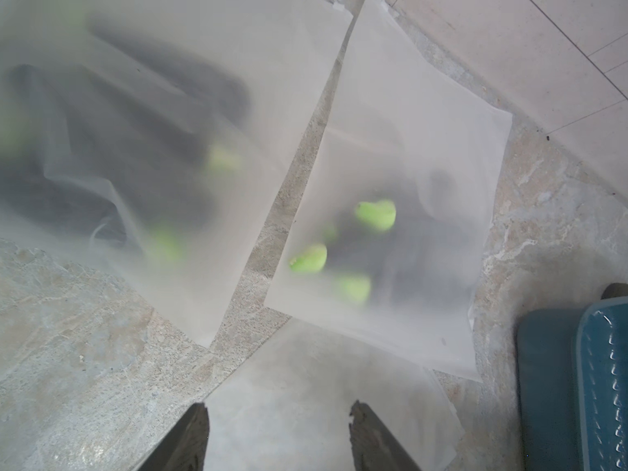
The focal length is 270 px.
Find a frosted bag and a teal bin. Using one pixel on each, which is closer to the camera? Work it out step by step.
Frosted bag: pixel (342, 282), depth: about 27.7 cm
Teal bin: pixel (568, 370), depth: about 32.2 cm
Compare the depths: 27.7 < 32.2
Closer to the camera: frosted bag
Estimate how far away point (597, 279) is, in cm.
43.1
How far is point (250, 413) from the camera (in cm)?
24.1
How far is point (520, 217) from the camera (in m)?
0.377
